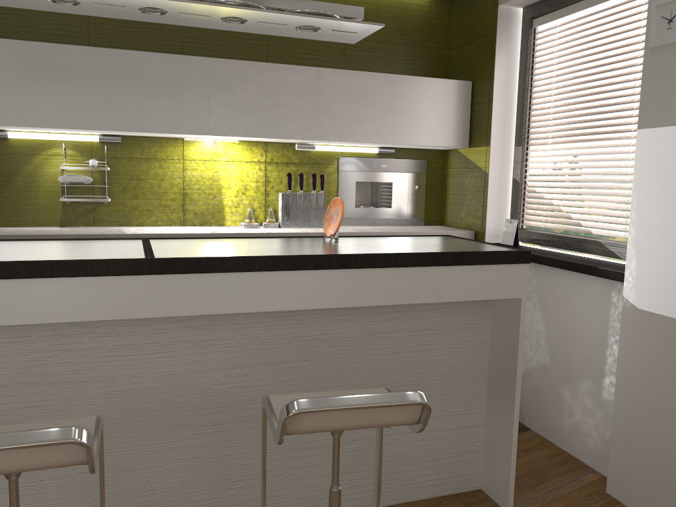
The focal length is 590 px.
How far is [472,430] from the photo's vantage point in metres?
2.64

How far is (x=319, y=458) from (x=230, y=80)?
2.12 m

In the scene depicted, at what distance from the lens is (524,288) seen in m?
2.39

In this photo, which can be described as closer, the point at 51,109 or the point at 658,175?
the point at 658,175

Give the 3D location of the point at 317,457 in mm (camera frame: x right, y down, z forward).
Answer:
(-85, 836, 2402)

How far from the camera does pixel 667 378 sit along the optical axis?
2.37m

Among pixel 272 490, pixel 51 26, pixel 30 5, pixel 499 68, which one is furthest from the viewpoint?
pixel 499 68

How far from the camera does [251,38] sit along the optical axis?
3.67 m

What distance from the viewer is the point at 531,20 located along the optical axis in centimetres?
355

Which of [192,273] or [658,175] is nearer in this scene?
[192,273]

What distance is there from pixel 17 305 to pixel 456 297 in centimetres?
152

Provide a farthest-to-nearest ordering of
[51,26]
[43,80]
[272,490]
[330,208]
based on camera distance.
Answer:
[51,26]
[43,80]
[330,208]
[272,490]

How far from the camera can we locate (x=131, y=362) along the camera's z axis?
2.11m

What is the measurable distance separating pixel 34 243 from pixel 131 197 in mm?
1340

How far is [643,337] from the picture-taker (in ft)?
8.13

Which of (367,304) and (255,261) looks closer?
(255,261)

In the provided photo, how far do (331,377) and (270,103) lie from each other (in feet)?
5.82

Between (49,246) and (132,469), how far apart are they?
2.87ft

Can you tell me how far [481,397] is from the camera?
8.65ft

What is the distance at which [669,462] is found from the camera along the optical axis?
2.37 m

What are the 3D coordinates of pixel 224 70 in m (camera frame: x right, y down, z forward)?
(-0.64, -1.04, 3.32)

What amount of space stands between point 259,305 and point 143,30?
2.25 meters

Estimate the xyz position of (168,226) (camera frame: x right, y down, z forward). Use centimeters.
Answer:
(-105, -17, 363)
